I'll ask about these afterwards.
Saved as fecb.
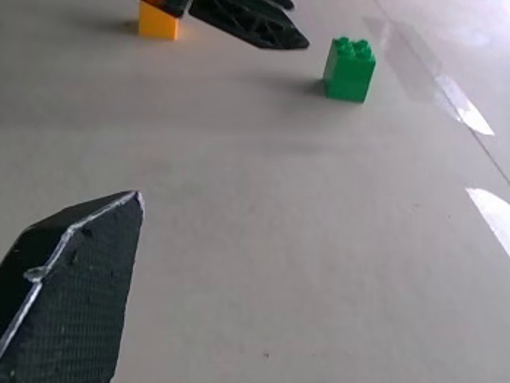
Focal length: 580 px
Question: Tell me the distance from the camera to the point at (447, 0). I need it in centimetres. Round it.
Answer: 66

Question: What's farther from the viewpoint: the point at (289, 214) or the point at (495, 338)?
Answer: point at (289, 214)

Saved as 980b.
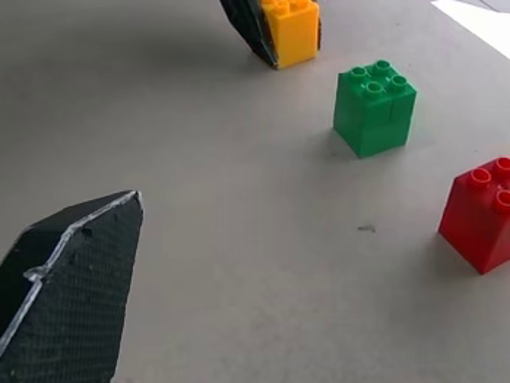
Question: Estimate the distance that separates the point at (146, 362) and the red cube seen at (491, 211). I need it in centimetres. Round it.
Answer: 15

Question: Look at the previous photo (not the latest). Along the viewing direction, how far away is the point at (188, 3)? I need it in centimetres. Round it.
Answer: 36

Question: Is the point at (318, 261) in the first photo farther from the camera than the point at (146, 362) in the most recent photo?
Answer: yes

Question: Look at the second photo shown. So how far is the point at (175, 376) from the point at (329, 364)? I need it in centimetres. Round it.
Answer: 6

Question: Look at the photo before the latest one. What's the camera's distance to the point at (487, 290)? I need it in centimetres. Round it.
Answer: 32

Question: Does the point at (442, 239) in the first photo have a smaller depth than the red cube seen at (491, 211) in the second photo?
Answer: no

